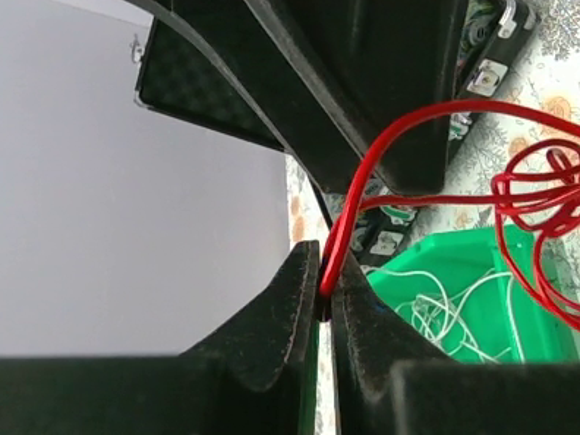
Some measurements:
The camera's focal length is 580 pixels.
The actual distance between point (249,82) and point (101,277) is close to 56.0 centimeters.
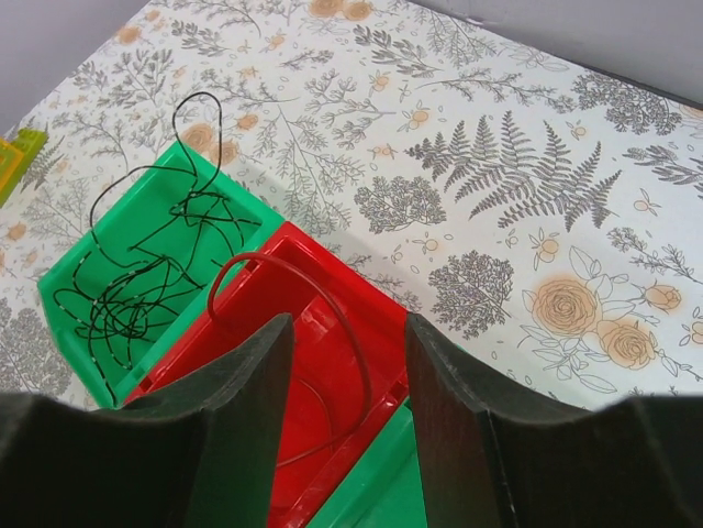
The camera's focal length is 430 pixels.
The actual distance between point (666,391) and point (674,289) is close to 6.4 centimeters.
